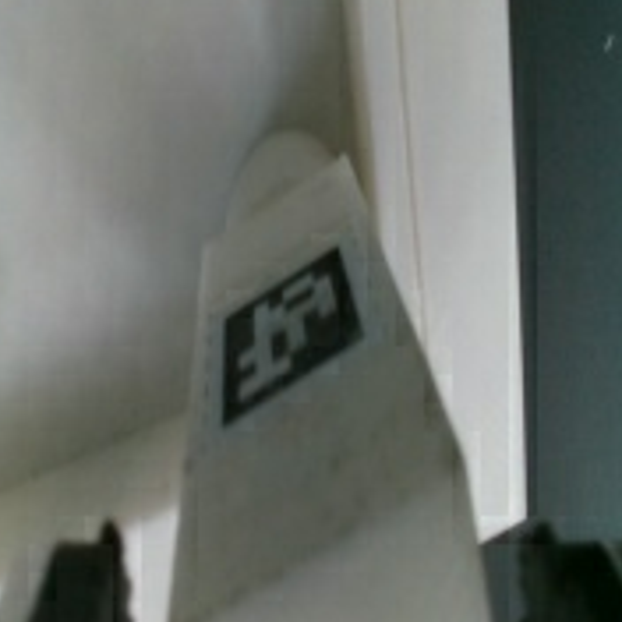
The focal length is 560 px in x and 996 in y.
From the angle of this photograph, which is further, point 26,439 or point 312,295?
point 26,439

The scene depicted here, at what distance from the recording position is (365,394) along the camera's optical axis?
0.222 ft

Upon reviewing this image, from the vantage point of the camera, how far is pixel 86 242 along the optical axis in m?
0.137

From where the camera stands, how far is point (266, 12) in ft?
0.425

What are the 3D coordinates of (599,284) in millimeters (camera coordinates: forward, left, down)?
(157, -79, -4)

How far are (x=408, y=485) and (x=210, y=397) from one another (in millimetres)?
34

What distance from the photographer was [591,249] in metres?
0.155

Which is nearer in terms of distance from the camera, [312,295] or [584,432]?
[312,295]

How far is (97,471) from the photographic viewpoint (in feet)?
0.464

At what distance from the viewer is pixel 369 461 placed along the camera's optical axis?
6.1 cm

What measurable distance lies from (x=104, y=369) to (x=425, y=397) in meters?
0.105

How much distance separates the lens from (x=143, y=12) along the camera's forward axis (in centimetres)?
12.7

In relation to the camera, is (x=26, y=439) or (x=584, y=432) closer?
(x=26, y=439)

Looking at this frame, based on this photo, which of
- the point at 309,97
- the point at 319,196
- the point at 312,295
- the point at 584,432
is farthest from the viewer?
the point at 584,432

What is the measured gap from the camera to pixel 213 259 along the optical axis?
11.0 cm

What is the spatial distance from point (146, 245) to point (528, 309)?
10.3 cm

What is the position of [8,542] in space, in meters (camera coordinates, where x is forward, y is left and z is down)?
(0.133, 0.073, 0.031)

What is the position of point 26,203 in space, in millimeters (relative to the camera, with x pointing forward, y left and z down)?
(133, 69, -15)

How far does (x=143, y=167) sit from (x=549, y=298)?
11.0cm

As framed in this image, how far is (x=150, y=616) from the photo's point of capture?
13.0 cm

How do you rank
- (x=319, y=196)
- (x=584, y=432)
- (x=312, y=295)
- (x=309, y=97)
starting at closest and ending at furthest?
(x=312, y=295) → (x=319, y=196) → (x=309, y=97) → (x=584, y=432)

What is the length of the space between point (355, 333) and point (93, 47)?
0.277 ft
